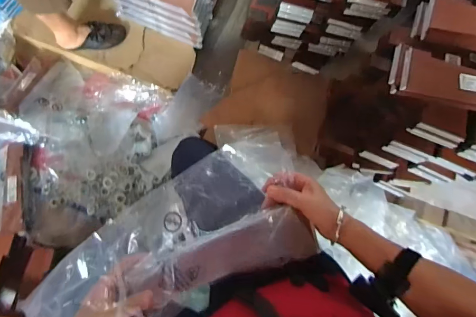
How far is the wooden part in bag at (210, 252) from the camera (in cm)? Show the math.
Edges: (124, 287), (310, 225)
Physical size ~ 28.6 cm
Size in pixels = sqrt((310 - 124)**2 + (287 - 225)**2) = 196 px
Focal length ~ 340 px
Depth = focal length * physical size / size in pixels = 340 * 28.6 / 196 = 49.6 cm
